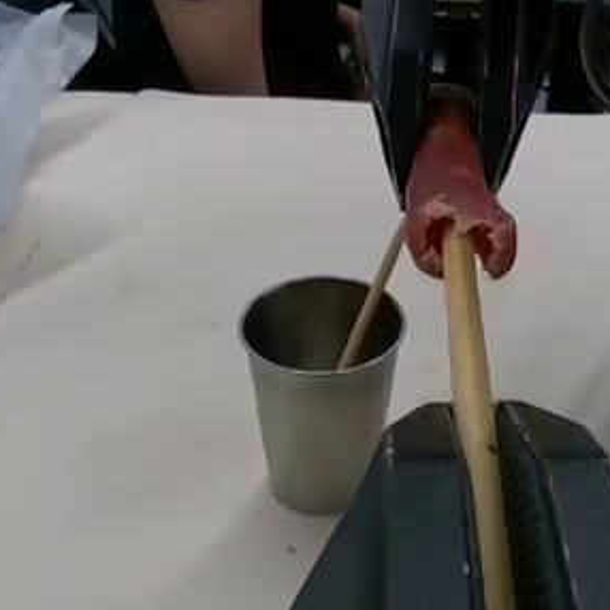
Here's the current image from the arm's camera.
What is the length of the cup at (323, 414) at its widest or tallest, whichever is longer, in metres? About 0.094 m
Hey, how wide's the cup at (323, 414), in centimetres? About 4.8 cm
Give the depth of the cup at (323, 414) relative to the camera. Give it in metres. About 0.303 m
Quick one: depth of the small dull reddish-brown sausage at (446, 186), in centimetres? About 13.4 cm
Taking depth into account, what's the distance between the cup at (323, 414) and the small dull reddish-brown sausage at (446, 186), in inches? About 7.0 in
